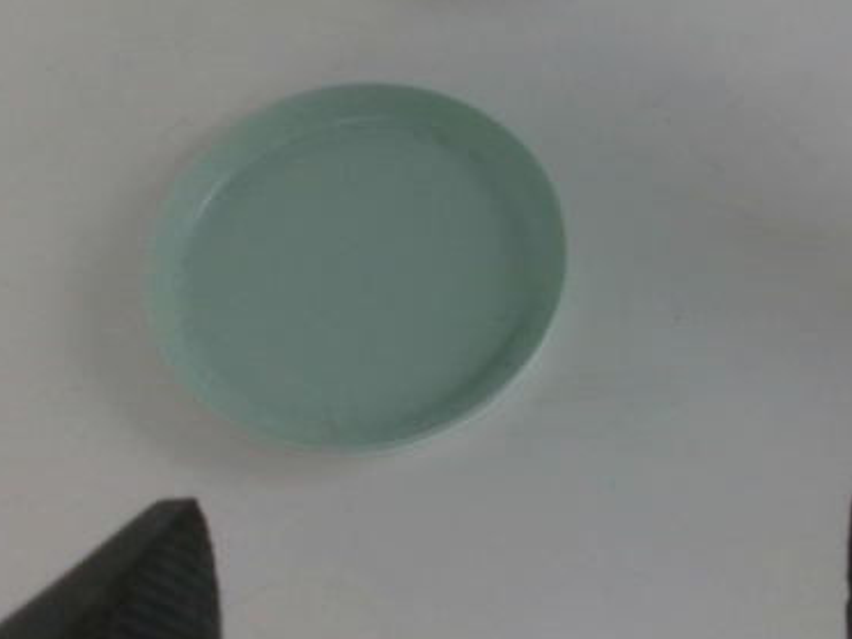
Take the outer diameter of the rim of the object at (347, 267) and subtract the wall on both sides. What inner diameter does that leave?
185 millimetres

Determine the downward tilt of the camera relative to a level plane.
60°

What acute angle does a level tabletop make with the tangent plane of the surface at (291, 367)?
4°

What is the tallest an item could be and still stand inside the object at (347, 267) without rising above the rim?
15 millimetres

